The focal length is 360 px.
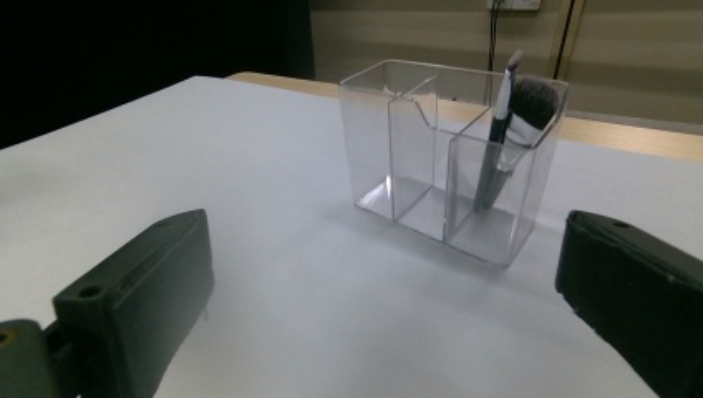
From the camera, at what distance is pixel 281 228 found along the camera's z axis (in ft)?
0.923

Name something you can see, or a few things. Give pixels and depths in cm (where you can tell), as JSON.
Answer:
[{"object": "organizer", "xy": [415, 158], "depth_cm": 22.3}, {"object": "thin brush", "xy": [499, 116], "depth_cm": 17.6}, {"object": "fluffy dark makeup brush", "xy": [533, 103]}]

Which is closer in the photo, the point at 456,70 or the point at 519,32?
the point at 456,70

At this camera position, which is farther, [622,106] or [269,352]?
[622,106]

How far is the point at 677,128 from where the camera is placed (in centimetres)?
118.2

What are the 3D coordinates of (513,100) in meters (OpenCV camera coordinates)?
(0.080, -0.048, 0.177)

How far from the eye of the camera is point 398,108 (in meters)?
0.212

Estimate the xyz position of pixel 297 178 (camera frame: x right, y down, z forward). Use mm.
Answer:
(-49, -18, 336)

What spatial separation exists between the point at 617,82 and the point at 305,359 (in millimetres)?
1444

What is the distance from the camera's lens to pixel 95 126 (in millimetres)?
500

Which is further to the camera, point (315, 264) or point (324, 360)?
point (315, 264)

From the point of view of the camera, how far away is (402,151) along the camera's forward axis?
8.98 inches

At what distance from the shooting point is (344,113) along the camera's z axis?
0.806 feet

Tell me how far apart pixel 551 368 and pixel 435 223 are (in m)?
0.104

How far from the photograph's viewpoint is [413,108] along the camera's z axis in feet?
0.672

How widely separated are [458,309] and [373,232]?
8.4 cm

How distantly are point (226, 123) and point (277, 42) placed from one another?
35.58 inches

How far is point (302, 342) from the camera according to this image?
0.200 m
